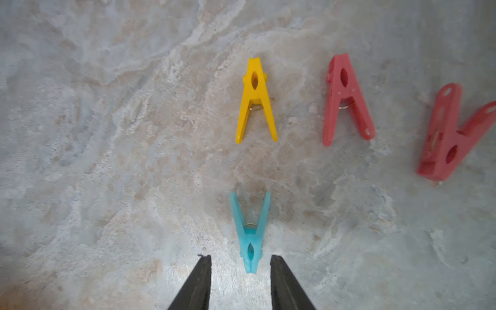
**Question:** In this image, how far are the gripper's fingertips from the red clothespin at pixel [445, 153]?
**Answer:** 138 millimeters

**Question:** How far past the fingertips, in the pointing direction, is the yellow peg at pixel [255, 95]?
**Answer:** 67 millimeters

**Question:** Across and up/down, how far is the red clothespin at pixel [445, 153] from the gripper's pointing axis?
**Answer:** right: 125 millimeters, then up: 46 millimeters

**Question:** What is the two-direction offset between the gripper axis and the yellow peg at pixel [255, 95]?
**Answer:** right: 10 millimeters, then up: 74 millimeters

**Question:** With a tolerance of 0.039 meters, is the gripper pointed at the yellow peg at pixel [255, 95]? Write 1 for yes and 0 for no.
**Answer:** 0

